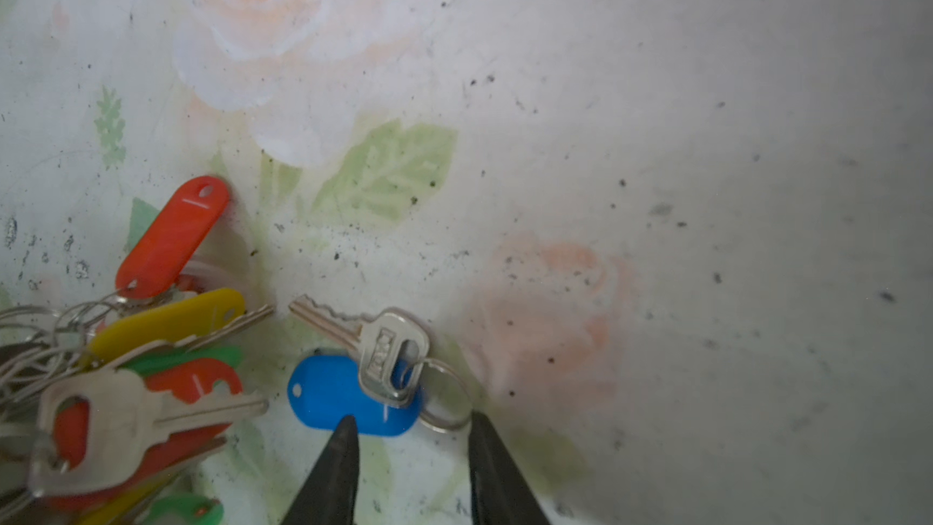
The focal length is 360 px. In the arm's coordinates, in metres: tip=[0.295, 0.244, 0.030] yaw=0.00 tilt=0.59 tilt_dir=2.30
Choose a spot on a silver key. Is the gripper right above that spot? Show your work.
Silver key: pixel (374, 337)
Going straight down, the gripper lands at: (434, 399)
Offset right in the image: about -0.018 m
Offset up in the image: about 0.017 m
Image right, in the arm's axes = (cos(yaw), sin(yaw)) = (cos(0.00), sin(0.00)) = (1.000, 0.000)
Image up, in the arm's axes = (-sin(yaw), cos(yaw)) = (0.000, 1.000)
Move = offset right * image right + offset up * image up = -0.018 * (1.000, 0.000) + 0.017 * (0.000, 1.000) = (-0.018, 0.017) m
New position = tip + move = (0.295, 0.244) + (-0.018, 0.017) = (0.277, 0.261) m
Length of the move = sqrt((-0.018)^2 + 0.017^2) = 0.025 m
Lined up (within 0.02 m)? 0.025 >= 0.02, so no
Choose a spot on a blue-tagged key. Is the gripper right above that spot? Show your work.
Blue-tagged key: pixel (324, 394)
Going straight down, the gripper lands at: (434, 399)
Offset right in the image: about -0.037 m
Offset up in the image: about -0.002 m
Image right, in the arm's axes = (cos(yaw), sin(yaw)) = (cos(0.00), sin(0.00)) = (1.000, 0.000)
Image up, in the arm's axes = (-sin(yaw), cos(yaw)) = (0.000, 1.000)
Move = offset right * image right + offset up * image up = -0.037 * (1.000, 0.000) + (-0.002) * (0.000, 1.000) = (-0.037, -0.002) m
New position = tip + move = (0.295, 0.244) + (-0.037, -0.002) = (0.258, 0.242) m
Length of the move = sqrt((-0.037)^2 + (-0.002)^2) = 0.037 m
Lined up (within 0.02 m)? 0.037 >= 0.02, so no
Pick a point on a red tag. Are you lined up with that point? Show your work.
Red tag: pixel (151, 268)
Going straight down, the gripper lands at: (434, 399)
Offset right in the image: about -0.096 m
Offset up in the image: about 0.036 m
Image right, in the arm's axes = (cos(yaw), sin(yaw)) = (cos(0.00), sin(0.00)) = (1.000, 0.000)
Image up, in the arm's axes = (-sin(yaw), cos(yaw)) = (0.000, 1.000)
Move = offset right * image right + offset up * image up = -0.096 * (1.000, 0.000) + 0.036 * (0.000, 1.000) = (-0.096, 0.036) m
New position = tip + move = (0.295, 0.244) + (-0.096, 0.036) = (0.199, 0.280) m
Length of the move = sqrt((-0.096)^2 + 0.036^2) = 0.103 m
Lined up (within 0.02 m)? 0.103 >= 0.02, so no
